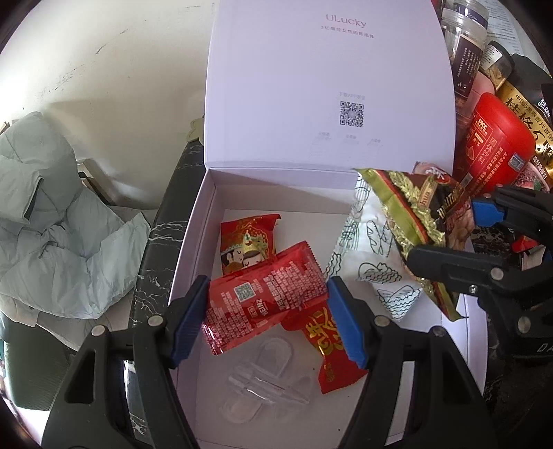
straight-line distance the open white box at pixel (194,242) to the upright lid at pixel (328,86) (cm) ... 14.9
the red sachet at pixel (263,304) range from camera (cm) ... 10.3
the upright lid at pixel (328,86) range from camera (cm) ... 13.1
